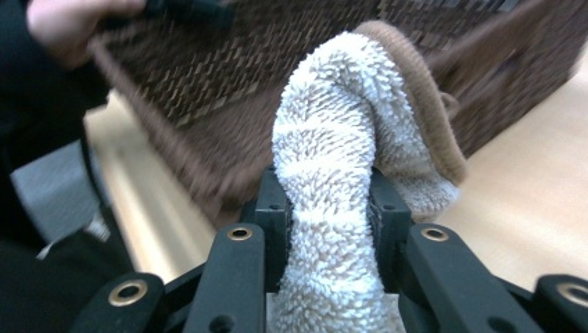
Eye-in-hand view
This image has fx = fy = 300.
What's the depth of the surface at (516, 161) in this frame (cm)?

24.9 cm

Tell me whether the surface at (368, 272) is closer to the camera than the surface at (563, 144). (yes/no)

Yes

Compared with the surface at (384, 126), is the surface at (495, 54) farther from the camera? (yes/no)

Yes

Could you estimate how far the surface at (339, 165) is from the camera (cm)?

8.4 cm

